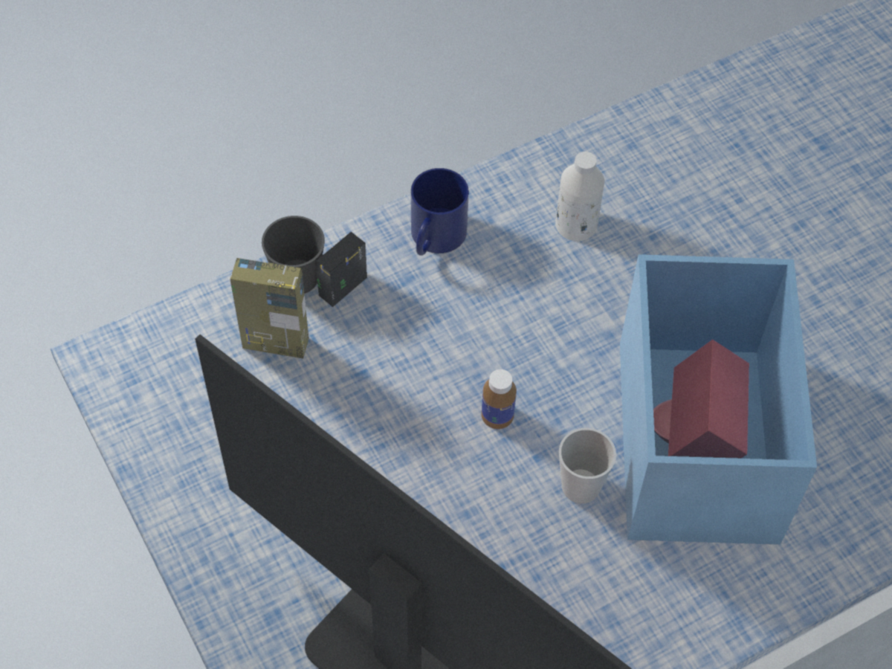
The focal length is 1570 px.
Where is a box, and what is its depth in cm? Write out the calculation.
Pixel: (710, 405)
Opposite edges: (672, 397), (748, 399)
Span in the image = sqrt((748 - 672)**2 + (399 - 397)**2) = 76 px
Real span ~ 9.8 cm
Distance from the camera = focal length * real span / span in the image = 1570 * 9.8 / 76 = 202.4 cm
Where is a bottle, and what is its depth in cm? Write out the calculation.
Pixel: (580, 198)
Opposite edges: (558, 193), (601, 199)
Span in the image = sqrt((601 - 558)**2 + (199 - 193)**2) = 43 px
Real span ~ 6.1 cm
Distance from the camera = focal length * real span / span in the image = 1570 * 6.1 / 43 = 222.7 cm
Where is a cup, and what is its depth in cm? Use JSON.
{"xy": [295, 246], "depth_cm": 224.1}
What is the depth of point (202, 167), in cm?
354.6
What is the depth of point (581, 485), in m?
2.007
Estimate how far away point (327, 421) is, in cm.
212.7
